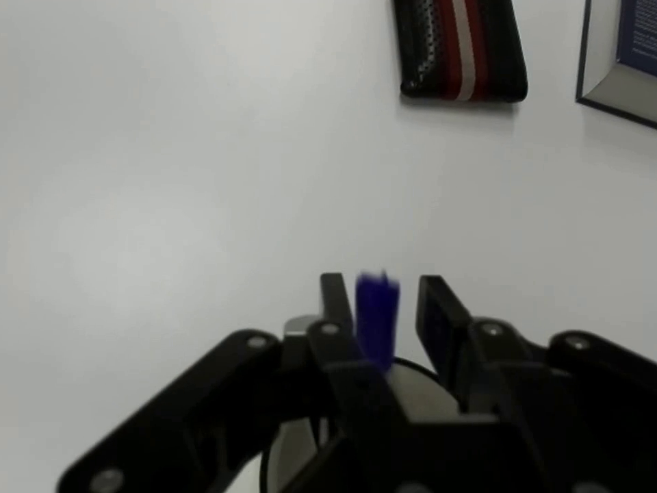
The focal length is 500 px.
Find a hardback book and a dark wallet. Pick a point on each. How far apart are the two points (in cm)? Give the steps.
Hardback book: pixel (655, 42), depth ≈ 36.0 cm
Dark wallet: pixel (464, 66), depth ≈ 34.5 cm
Difference across the image ≈ 14.4 cm
Depth difference = 36.0 − 34.5 = 1.5 cm
Total distance = √(difference across the image² + depth difference²) = √(14.4² + 1.5²) = 14.5 cm
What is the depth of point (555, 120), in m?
0.38
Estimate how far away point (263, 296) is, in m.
0.30
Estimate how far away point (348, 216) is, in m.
0.33
